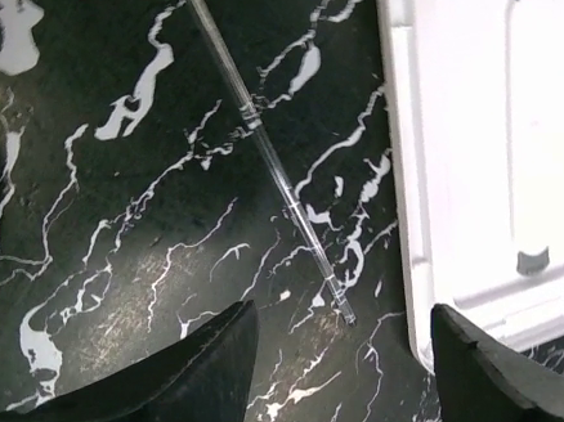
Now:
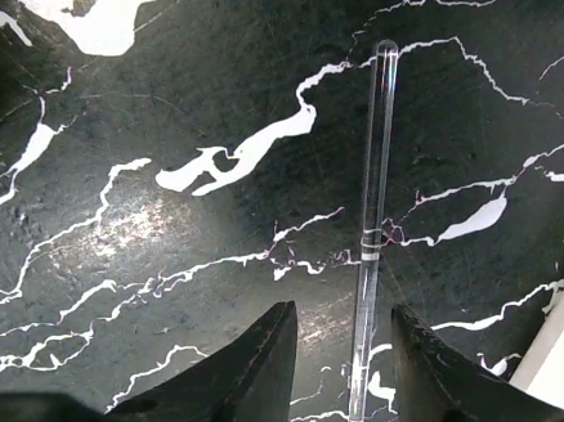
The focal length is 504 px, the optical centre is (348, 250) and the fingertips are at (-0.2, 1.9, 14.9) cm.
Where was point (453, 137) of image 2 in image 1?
[259, 23]
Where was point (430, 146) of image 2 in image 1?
[249, 35]
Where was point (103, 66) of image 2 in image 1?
[28, 77]
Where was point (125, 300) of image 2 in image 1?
[119, 230]
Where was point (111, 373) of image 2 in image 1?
[138, 290]
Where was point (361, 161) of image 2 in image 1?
[214, 64]
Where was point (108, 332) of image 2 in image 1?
[121, 260]
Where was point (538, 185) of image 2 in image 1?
[330, 29]
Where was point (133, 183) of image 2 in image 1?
[83, 145]
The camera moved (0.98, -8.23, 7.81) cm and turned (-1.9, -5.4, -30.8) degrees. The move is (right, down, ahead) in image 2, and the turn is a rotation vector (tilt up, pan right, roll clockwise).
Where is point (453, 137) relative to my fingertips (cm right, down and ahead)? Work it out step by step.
Same point in image 1: (259, 23)
Lens distortion: small
With the camera's turn undone = (259, 23) rotated by (1.9, 5.4, 30.8) degrees = (439, 2)
Shift in y = 2 − 137 = -135 px
Pixels from centre = 2 − 250 = -248 px
Depth = (focal length × move down − pixels from centre × move ahead) / shift = (504 × (-8.23) − (-248) × 7.81) / (-135) = (-4147.92 − (-1936.88)) / (-135) = -2211.04 / (-135) = 16.4 cm
Right of the camera = (x − centre x) × depth / focal length = (453 − 348) × 16.4 / 504 = 3.4 cm
Down from the camera = (y − centre y) × depth / focal length = (137 − 250) × 16.4 / 504 = -3.7 cm
Offset = (right, down, depth) − fingertips = (3.4, -3.7, 16.4) − (-0.2, 1.9, 14.9) = (3.6, -5.6, 1.5) cm
Would closing now pinch that exact spot? no
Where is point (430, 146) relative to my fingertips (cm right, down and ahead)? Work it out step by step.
Same point in image 1: (249, 35)
Lens distortion: small
With the camera's turn undone = (249, 35) rotated by (1.9, 5.4, 30.8) degrees = (423, 8)
Shift in y = 8 − 146 = -138 px
Pixels from centre = 8 − 250 = -242 px
Depth = (focal length × move down − pixels from centre × move ahead) / shift = (504 × (-8.23) − (-242) × 7.81) / (-138) = (-4147.92 − (-1890.02)) / (-138) = -2257.9 / (-138) = 16.4 cm
Right of the camera = (x − centre x) × depth / focal length = (430 − 348) × 16.4 / 504 = 2.7 cm
Down from the camera = (y − centre y) × depth / focal length = (146 − 250) × 16.4 / 504 = -3.4 cm
Offset = (right, down, depth) − fingertips = (2.7, -3.4, 16.4) − (-0.2, 1.9, 14.9) = (2.9, -5.3, 1.5) cm
Would closing now pinch that exact spot? no
